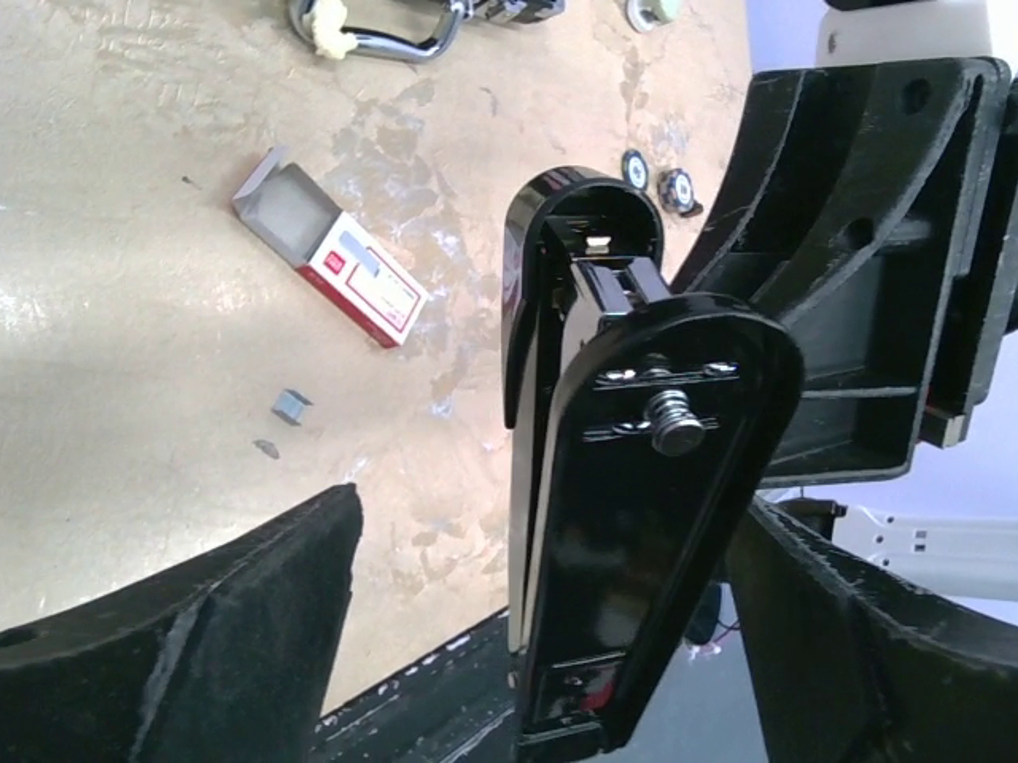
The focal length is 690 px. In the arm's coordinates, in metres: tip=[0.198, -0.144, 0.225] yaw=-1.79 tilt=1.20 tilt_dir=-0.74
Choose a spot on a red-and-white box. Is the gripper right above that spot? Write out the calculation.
Red-and-white box: at (283, 205)
Going straight down, the gripper lands at: (137, 473)
Error right in the picture ≈ 0.052 m
Error up in the picture ≈ 0.127 m
Picture right, in the arm's axes = (cos(yaw), sin(yaw)) = (cos(-1.79), sin(-1.79)) = (-0.217, -0.976)
Picture up, in the arm's axes = (-sin(yaw), cos(yaw)) = (0.976, -0.217)
Move = error right · picture right + error up · picture up = 0.052 · (-0.217, -0.976) + 0.127 · (0.976, -0.217) = (0.113, -0.078) m
Target = tip + move = (0.198, -0.144) + (0.113, -0.078) = (0.311, -0.222) m
Length of the move = √(0.113² + (-0.078)²) = 0.137 m
Lined up (within 0.02 m)? 0.137 ≥ 0.02, so no
